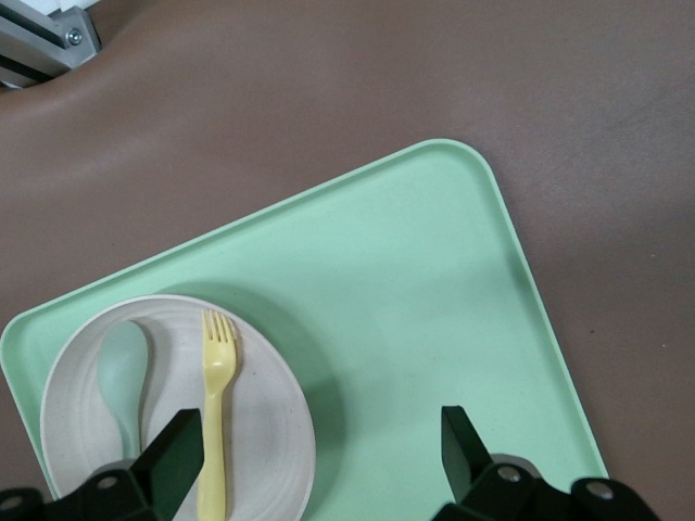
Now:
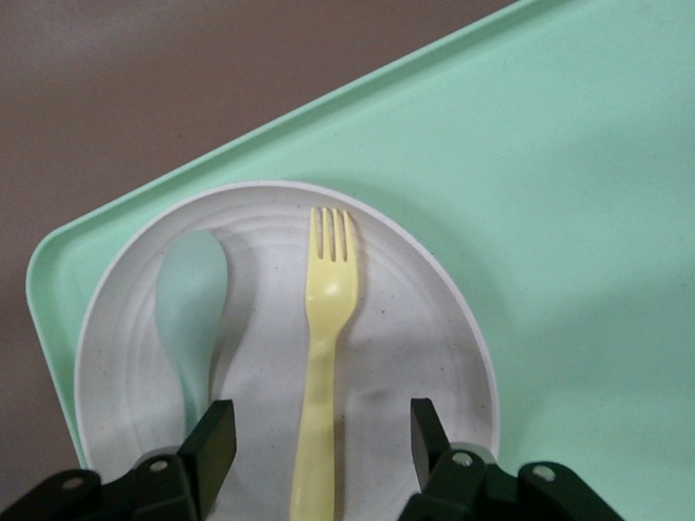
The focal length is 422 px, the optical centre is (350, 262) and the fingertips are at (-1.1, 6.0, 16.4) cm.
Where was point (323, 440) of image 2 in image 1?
[216, 458]
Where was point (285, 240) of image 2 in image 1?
[188, 325]
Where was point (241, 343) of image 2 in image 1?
[161, 394]
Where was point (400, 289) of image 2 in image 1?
[263, 360]
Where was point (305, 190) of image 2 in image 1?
[195, 302]
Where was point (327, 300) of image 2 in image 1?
[215, 368]
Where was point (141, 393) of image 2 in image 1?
[91, 430]
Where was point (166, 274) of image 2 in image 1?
[105, 352]
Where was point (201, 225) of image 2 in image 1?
[130, 315]
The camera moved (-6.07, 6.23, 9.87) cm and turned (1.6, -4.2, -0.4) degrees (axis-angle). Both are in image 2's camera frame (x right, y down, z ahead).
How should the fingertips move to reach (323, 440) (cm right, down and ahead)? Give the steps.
In image 1: (216, 458)
Lens distortion: small
With the camera's turn undone = (216, 458) rotated by (-1.6, 4.2, 0.4) degrees = (246, 467)
Disparity in x = 246 - 323 = -77 px
Pixels from centre = 246 - 350 = -104 px
Depth = (focal length * move right - pixels from centre * move ahead) / disparity = (422 * (-6.07) - (-104) * 9.87) / (-77) = (-2561.54 - (-1026.48)) / (-77) = -1535.06 / (-77) = 19.9 cm
Right of the camera = (x - centre x) * depth / focal length = (323 - 350) * 19.9 / 422 = -1.3 cm
Down from the camera = (y - centre y) * depth / focal length = (440 - 262) * 19.9 / 422 = 8.4 cm
Offset = (right, down, depth) - fingertips = (-1.3, 8.4, 19.9) - (-1.1, 6.0, 16.4) = (-0.2, 2.4, 3.5) cm
If I closed now, would that point be between the fingertips? no
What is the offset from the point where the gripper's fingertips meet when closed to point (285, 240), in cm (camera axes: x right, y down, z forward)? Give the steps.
In image 1: (188, 325)
Lens distortion: small
With the camera's turn undone = (188, 325) rotated by (-1.6, 4.2, 0.4) degrees = (221, 334)
Disparity in y = 334 - 240 = 94 px
Pixels from centre = 334 - 262 = 72 px
Depth = (focal length * move down - pixels from centre * move ahead) / disparity = (422 * 6.23 - 72 * 9.87) / 94 = (2629.06 - 710.64) / 94 = 1918.42 / 94 = 20.4 cm
Right of the camera = (x - centre x) * depth / focal length = (285 - 350) * 20.4 / 422 = -3.1 cm
Down from the camera = (y - centre y) * depth / focal length = (240 - 262) * 20.4 / 422 = -1.1 cm
Offset = (right, down, depth) - fingertips = (-3.1, -1.1, 20.4) - (-1.1, 6.0, 16.4) = (-2.0, -7.1, 4.0) cm
If I closed now, would that point be between the fingertips? no
